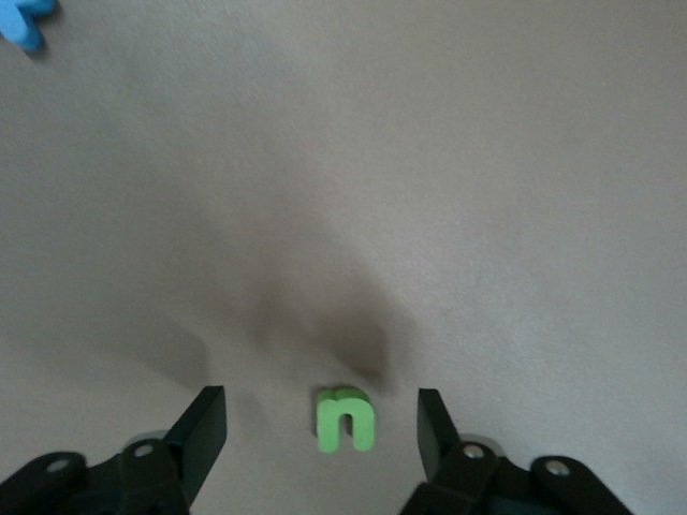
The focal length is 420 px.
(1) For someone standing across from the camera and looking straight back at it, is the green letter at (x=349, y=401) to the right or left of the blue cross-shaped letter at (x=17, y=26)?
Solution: left
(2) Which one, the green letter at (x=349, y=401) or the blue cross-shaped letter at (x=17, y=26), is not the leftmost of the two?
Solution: the green letter
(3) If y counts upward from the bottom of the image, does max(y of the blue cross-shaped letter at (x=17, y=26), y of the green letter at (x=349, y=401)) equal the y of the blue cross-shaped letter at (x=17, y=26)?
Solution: yes
